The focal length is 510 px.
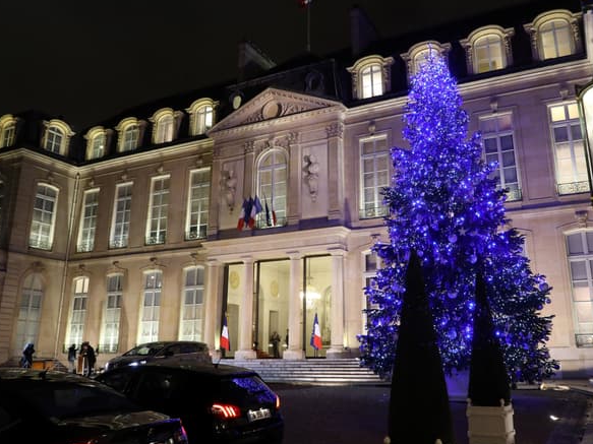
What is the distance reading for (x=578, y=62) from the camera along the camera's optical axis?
50.4 ft

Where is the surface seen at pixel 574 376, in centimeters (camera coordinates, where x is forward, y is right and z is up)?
(1379, 768, -428)

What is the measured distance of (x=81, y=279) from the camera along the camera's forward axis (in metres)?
23.7

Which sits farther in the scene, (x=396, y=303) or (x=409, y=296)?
(x=396, y=303)

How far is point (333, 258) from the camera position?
17.6 meters

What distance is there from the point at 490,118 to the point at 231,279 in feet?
39.4

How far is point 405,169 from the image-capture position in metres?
11.8

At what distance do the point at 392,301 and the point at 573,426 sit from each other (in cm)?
454

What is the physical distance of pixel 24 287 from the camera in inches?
885

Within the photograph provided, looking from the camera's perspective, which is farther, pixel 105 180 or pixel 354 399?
pixel 105 180

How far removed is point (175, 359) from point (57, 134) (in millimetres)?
16350

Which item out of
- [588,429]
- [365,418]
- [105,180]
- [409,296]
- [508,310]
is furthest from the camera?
[105,180]

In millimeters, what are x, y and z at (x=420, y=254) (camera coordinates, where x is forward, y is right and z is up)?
(10903, 2671, -700)

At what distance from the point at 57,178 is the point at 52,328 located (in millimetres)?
6860

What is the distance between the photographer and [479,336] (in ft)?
21.1

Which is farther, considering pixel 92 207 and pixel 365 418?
pixel 92 207

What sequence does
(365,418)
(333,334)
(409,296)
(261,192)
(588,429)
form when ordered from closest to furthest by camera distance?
(409,296) < (588,429) < (365,418) < (333,334) < (261,192)

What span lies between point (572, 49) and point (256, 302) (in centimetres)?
1376

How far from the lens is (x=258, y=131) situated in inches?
802

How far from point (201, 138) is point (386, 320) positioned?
13729 millimetres

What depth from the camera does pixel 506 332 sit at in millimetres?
9943

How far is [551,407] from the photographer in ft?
29.2

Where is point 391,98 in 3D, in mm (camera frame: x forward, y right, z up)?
(18209, 3394, 4444)
